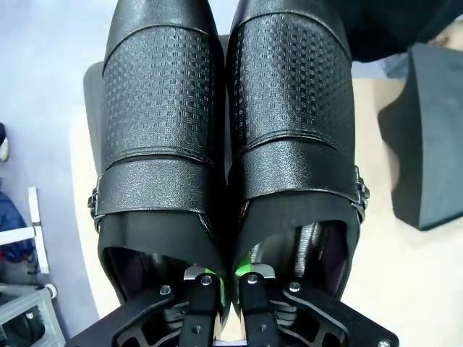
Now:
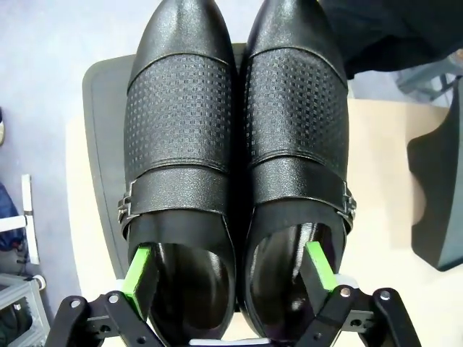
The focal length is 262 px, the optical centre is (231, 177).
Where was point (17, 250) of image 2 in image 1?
[27, 261]
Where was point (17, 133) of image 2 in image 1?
[21, 148]
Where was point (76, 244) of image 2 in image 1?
[82, 228]
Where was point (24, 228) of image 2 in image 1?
[33, 239]
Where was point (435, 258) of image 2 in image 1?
[416, 219]
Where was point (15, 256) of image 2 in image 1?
[25, 267]
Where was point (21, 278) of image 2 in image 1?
[32, 288]
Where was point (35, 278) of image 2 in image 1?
[46, 287]
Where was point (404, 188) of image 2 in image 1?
[378, 157]
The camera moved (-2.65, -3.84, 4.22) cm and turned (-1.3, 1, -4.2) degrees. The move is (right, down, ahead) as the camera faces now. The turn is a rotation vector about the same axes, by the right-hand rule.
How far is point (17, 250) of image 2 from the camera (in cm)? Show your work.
Match in image 1: (27, 261)
Lens distortion: too large to triangulate
Depth by eye ≈ 113.2 cm
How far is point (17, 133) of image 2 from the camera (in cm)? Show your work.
Match in image 1: (21, 148)
Lens distortion: too large to triangulate
Depth by eye ≈ 114.8 cm
